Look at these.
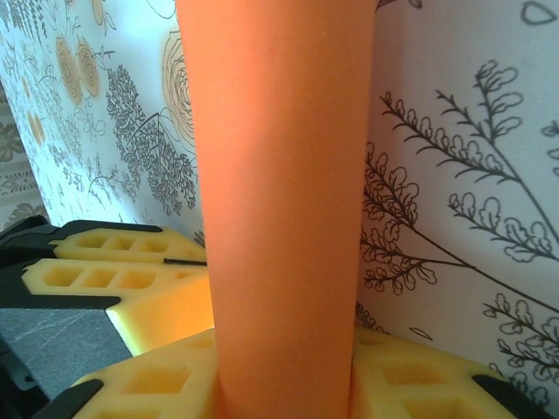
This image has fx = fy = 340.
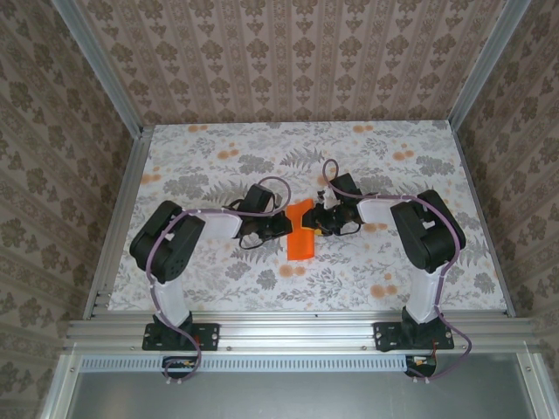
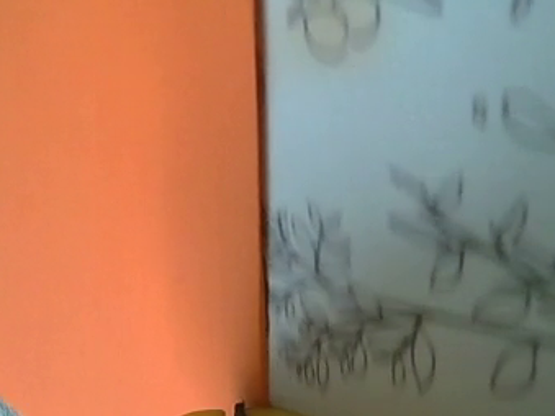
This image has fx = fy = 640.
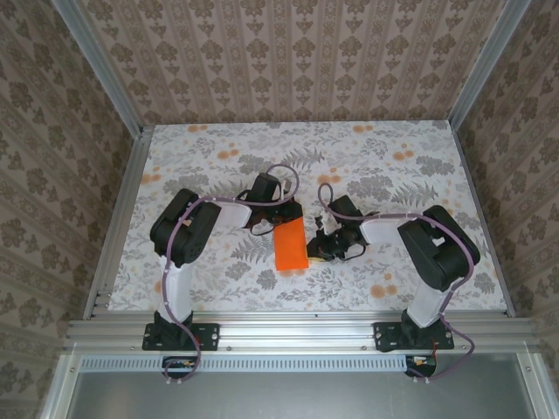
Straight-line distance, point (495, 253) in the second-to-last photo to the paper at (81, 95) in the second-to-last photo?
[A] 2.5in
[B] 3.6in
A

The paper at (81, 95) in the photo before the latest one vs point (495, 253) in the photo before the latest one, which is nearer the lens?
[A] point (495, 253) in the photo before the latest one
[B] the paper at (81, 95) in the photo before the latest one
A

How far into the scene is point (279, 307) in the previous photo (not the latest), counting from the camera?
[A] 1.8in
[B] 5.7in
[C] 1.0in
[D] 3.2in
D

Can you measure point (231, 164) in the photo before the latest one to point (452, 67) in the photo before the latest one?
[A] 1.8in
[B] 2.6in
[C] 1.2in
C

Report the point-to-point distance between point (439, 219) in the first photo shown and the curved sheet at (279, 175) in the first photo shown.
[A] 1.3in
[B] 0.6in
A

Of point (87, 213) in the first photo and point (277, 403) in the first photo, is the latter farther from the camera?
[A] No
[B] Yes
A

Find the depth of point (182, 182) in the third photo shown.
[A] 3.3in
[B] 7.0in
A

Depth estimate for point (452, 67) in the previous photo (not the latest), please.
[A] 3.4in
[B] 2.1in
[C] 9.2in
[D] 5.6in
B

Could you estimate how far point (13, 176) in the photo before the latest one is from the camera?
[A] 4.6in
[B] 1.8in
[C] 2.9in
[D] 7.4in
A

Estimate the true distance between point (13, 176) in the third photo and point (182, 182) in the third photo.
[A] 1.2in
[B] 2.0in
B

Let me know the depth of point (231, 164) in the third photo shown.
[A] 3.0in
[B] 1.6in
A

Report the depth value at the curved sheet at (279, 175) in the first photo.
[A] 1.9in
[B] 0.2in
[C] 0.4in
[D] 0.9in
A

